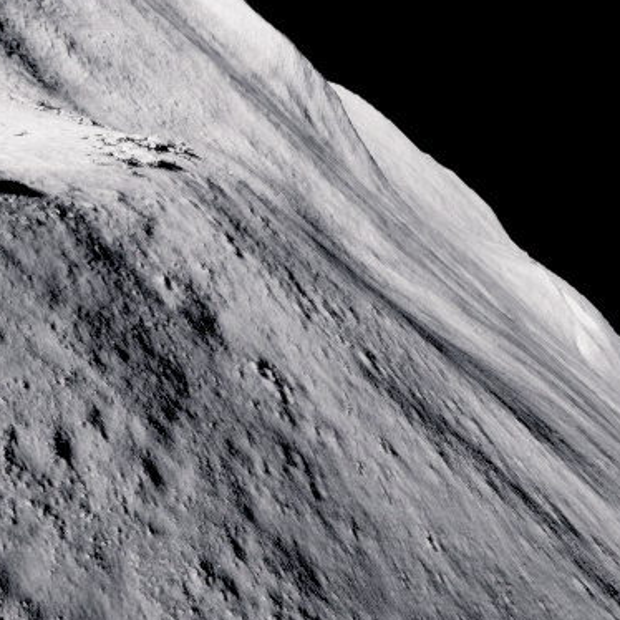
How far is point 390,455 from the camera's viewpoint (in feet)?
65.7

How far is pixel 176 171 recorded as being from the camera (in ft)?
112

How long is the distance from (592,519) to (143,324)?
31766mm

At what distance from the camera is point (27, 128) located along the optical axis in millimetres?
45164

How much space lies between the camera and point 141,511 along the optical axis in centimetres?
944

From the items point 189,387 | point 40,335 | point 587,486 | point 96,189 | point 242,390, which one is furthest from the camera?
point 587,486

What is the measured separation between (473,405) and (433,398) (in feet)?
22.6

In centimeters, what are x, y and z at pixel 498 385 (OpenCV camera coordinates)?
(1865, 802, 5586)

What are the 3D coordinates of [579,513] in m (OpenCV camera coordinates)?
(16.10, 12.47, 32.80)

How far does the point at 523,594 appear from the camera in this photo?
59.2 ft

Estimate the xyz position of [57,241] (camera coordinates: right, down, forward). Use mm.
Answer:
(-7669, -2031, 15642)

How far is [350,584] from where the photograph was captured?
1202 centimetres

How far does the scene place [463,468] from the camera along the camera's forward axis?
24633mm

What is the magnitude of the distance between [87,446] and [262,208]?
108ft

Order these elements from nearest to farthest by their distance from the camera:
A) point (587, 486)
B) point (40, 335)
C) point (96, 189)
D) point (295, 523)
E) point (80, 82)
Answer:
1. point (40, 335)
2. point (295, 523)
3. point (96, 189)
4. point (587, 486)
5. point (80, 82)

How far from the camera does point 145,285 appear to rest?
56.6 feet

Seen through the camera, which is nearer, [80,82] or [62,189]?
[62,189]

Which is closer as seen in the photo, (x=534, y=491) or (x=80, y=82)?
(x=534, y=491)

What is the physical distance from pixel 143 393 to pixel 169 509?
3430 millimetres

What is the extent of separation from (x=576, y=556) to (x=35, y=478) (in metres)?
26.0

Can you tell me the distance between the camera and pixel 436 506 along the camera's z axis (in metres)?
19.1

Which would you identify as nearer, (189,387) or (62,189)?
(189,387)

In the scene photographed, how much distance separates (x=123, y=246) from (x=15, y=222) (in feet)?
13.5
